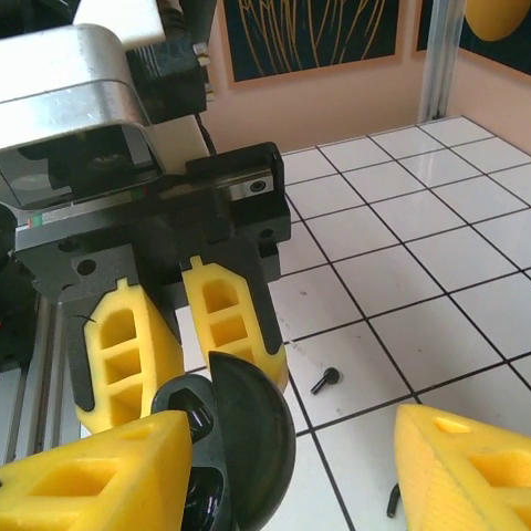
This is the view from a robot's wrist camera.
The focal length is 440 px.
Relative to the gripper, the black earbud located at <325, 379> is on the right.
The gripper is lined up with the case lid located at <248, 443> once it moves 1 centimetre to the left and 1 centimetre down.
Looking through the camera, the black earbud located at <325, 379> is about 41 centimetres away.
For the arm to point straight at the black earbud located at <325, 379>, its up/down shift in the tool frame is 20 centimetres down.
